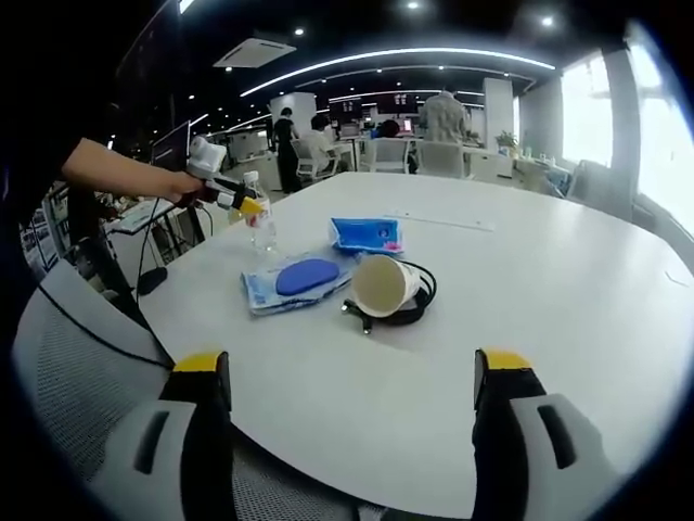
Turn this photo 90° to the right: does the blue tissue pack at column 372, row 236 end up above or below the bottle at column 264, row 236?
Below

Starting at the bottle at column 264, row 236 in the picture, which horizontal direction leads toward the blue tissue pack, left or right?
Right

